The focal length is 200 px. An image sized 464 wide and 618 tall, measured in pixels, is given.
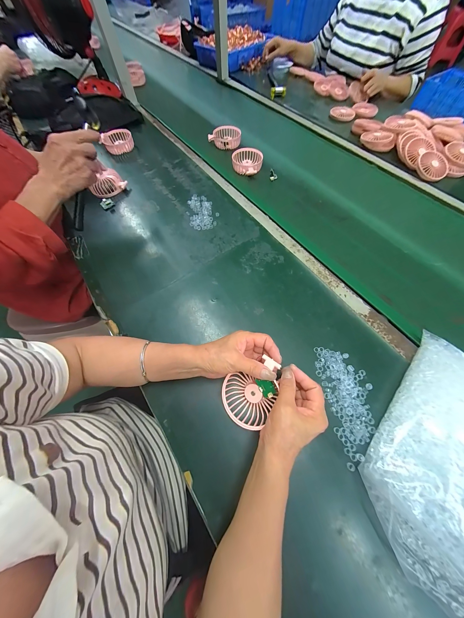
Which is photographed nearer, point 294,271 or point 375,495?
point 375,495

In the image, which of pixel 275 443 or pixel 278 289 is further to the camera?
pixel 278 289

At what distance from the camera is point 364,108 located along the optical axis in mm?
748

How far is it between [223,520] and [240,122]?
4.409 ft

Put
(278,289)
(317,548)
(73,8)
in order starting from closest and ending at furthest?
(317,548) < (278,289) < (73,8)

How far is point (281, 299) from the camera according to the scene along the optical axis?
390 millimetres

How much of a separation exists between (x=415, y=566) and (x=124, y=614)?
32.5 cm

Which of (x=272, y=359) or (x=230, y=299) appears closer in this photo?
(x=272, y=359)

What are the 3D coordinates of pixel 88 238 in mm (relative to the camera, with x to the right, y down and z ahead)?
(-344, -169, 469)

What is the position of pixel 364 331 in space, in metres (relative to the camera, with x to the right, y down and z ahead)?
(0.245, 0.042, 0.359)

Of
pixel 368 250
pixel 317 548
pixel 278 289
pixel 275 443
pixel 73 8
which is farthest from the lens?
pixel 73 8

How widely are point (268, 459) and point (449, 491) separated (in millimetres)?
245

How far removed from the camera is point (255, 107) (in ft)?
2.75

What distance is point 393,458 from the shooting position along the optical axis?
26.5 cm

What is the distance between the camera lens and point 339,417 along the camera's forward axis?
0.31m

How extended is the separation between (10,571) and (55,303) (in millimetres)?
523

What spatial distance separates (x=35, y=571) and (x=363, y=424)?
374mm

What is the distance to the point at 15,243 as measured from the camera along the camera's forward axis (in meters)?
0.34

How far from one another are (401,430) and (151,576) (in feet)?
1.12

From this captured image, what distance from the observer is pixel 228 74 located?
92.0 centimetres

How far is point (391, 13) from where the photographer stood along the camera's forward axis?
30.14 inches

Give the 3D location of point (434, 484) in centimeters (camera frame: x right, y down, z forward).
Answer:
(25.7, 22.3, 24.8)

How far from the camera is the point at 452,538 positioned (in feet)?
0.79
